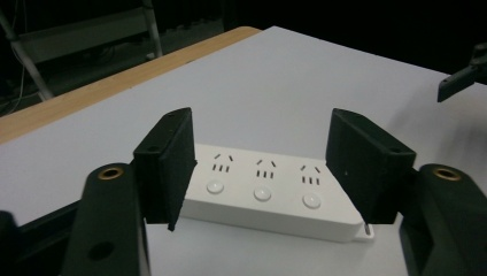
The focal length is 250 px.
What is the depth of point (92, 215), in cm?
5.8
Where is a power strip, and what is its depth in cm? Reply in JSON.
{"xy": [261, 191], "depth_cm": 21.8}
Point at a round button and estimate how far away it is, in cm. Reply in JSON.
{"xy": [311, 200], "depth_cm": 21.2}
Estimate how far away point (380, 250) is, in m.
0.213
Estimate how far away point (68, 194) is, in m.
0.249
